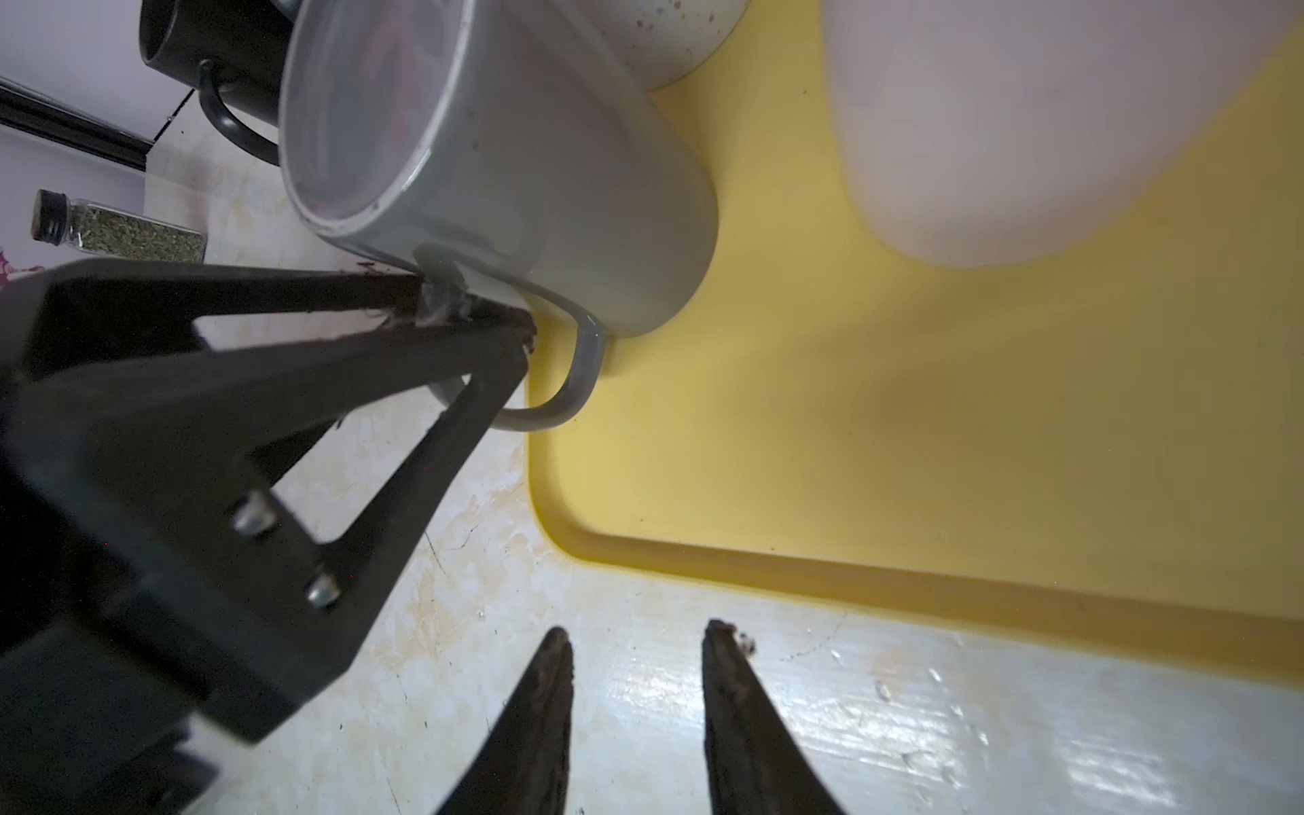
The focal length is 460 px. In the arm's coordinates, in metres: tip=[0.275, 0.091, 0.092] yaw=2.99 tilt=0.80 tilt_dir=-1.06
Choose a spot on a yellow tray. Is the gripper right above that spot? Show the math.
Yellow tray: pixel (1012, 451)
Where the gripper would land: (741, 571)
Gap right in the image ≈ 0.076 m
Gap up in the image ≈ 0.038 m
Image right, in the arm's axes = (cos(yaw), sin(yaw)) = (cos(2.99), sin(2.99)) = (-0.989, 0.151)
Image up, in the arm's axes = (-sin(yaw), cos(yaw)) = (-0.151, -0.989)
Move = gap right × image right + gap up × image up = 0.076 × (-0.989, 0.151) + 0.038 × (-0.151, -0.989) = (-0.081, -0.026) m
Goal = tip + move = (0.275, 0.091) + (-0.081, -0.026) = (0.194, 0.065) m
Distance to move = √((-0.081)² + (-0.026)²) = 0.085 m
Lined up (within 0.02 m)? 0.085 ≥ 0.02, so no
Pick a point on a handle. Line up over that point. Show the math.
Handle: pixel (233, 128)
Where the gripper would land: (741, 571)
Gap right in the image ≈ -0.279 m
Gap up in the image ≈ 0.217 m
Image right, in the arm's axes = (cos(yaw), sin(yaw)) = (cos(2.99), sin(2.99)) = (-0.989, 0.151)
Image up, in the arm's axes = (-sin(yaw), cos(yaw)) = (-0.151, -0.989)
Move = gap right × image right + gap up × image up = -0.279 × (-0.989, 0.151) + 0.217 × (-0.151, -0.989) = (0.243, -0.257) m
Goal = tip + move = (0.275, 0.091) + (0.243, -0.257) = (0.518, -0.166) m
Distance to move = √(0.243² + (-0.257)²) = 0.354 m
Lined up already (within 0.02 m)? 0.354 ≥ 0.02, so no
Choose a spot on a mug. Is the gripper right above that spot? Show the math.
Mug: pixel (219, 43)
Where the gripper would land: (741, 571)
Gap right in the image ≈ -0.278 m
Gap up in the image ≈ 0.261 m
Image right, in the arm's axes = (cos(yaw), sin(yaw)) = (cos(2.99), sin(2.99)) = (-0.989, 0.151)
Image up, in the arm's axes = (-sin(yaw), cos(yaw)) = (-0.151, -0.989)
Move = gap right × image right + gap up × image up = -0.278 × (-0.989, 0.151) + 0.261 × (-0.151, -0.989) = (0.236, -0.300) m
Goal = tip + move = (0.275, 0.091) + (0.236, -0.300) = (0.511, -0.209) m
Distance to move = √(0.236² + (-0.300)²) = 0.382 m
Lined up (within 0.02 m)? 0.382 ≥ 0.02, so no
